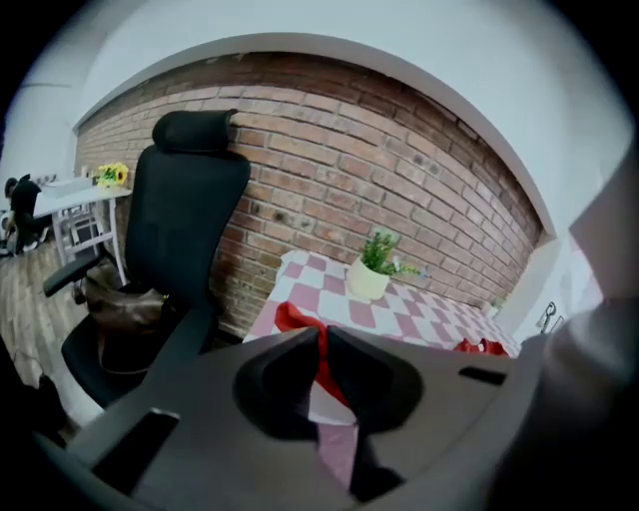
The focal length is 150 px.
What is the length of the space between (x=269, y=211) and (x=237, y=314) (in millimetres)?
566

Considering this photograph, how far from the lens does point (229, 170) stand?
37.1cm

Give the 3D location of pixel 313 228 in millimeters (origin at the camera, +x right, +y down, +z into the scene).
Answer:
(-26, -94, 525)

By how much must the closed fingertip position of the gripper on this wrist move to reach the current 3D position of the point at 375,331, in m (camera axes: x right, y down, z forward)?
(0.108, 0.109, 0.176)

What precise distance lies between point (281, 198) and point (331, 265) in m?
0.292

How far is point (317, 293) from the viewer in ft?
1.130

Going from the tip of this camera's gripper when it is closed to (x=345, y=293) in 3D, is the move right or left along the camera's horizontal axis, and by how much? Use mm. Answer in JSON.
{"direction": "right", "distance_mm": 59}

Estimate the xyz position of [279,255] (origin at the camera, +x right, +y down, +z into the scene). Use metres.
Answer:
(-0.159, 0.005, 0.570)

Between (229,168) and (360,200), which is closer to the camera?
(229,168)

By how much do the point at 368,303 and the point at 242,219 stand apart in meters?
0.519

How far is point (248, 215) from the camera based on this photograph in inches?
20.42

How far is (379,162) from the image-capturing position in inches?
16.99

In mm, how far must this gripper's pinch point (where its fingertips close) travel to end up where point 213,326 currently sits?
368

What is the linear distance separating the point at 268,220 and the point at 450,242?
0.729 m

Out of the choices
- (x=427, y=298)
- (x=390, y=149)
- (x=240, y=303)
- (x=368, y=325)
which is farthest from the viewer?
(x=240, y=303)

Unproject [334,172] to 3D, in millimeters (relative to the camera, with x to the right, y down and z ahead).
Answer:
(48, -269, 454)

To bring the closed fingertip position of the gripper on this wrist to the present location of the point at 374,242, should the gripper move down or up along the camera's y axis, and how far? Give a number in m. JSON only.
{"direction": "up", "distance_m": 0.086}

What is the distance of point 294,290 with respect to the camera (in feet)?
1.076

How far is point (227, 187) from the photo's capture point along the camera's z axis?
37.8 cm

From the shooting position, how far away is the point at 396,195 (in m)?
0.466

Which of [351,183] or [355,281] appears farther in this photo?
[351,183]

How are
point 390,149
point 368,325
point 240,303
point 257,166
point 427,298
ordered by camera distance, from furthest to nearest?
point 240,303
point 427,298
point 257,166
point 390,149
point 368,325

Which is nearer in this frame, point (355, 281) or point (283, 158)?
point (355, 281)

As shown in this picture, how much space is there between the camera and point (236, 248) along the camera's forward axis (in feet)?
1.862

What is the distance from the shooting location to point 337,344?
0.087 metres

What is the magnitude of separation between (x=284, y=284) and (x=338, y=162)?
1.343 feet

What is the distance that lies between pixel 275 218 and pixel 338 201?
0.231m
